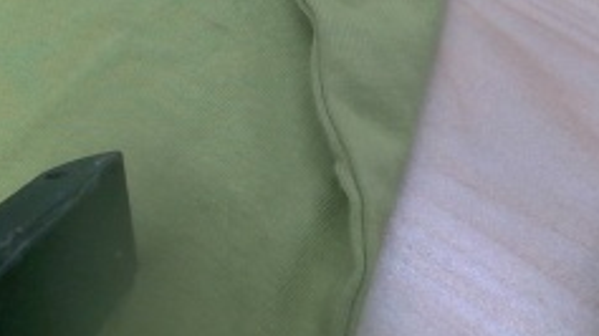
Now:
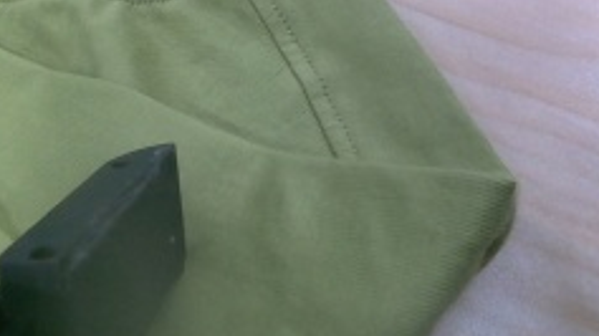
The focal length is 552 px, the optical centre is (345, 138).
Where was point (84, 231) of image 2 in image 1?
on the gripper
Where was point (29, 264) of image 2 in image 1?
on the gripper
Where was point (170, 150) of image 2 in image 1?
on the gripper
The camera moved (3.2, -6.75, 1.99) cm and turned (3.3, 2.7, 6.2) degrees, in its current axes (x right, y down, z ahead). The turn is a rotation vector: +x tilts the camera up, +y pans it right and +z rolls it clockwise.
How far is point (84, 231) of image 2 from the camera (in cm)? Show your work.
In image 1: it moves with the camera, so can't triangulate
Estimated depth ≈ 6.7 cm
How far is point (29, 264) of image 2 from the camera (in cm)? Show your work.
In image 1: it moves with the camera, so can't triangulate
Estimated depth ≈ 6.0 cm
